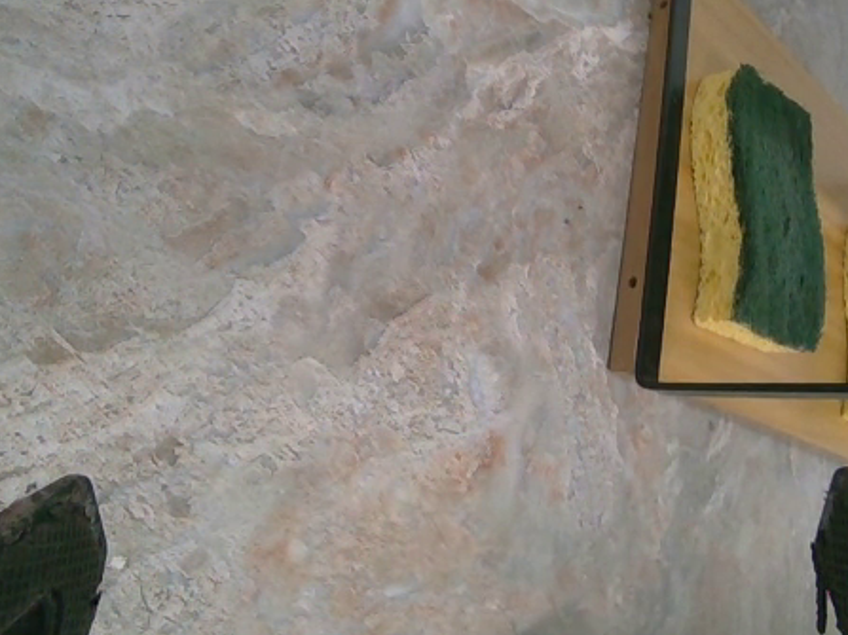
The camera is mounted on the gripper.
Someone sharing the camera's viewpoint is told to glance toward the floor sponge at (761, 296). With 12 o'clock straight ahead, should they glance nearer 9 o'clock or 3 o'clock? 3 o'clock
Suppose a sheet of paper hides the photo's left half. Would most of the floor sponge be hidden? No
